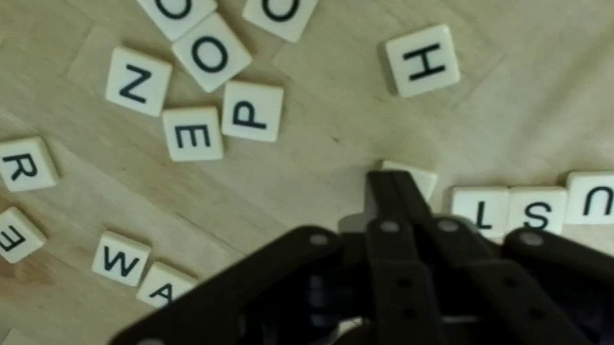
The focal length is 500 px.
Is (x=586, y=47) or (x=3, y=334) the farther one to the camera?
(x=3, y=334)

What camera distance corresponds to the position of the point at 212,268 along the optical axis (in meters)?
0.198

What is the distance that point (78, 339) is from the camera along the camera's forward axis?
0.219m

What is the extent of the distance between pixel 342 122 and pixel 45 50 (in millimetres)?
101

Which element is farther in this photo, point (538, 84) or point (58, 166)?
point (58, 166)

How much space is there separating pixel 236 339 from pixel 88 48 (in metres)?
0.114

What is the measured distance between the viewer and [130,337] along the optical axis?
89 millimetres

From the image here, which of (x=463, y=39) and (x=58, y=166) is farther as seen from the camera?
(x=58, y=166)

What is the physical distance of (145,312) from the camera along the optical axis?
8.29 inches

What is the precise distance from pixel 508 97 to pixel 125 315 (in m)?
0.171

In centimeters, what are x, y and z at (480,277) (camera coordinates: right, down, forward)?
(3.4, 2.1, 10.0)

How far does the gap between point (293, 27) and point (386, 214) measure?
0.062 meters

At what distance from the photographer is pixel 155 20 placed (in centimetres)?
15.2

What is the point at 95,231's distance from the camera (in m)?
0.193

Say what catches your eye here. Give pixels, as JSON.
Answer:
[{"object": "tilted cream tile", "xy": [423, 182]}]

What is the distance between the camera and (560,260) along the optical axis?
0.114m

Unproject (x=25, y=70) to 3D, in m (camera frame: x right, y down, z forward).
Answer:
(-0.094, -0.034, 0.165)

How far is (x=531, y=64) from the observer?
0.156 meters
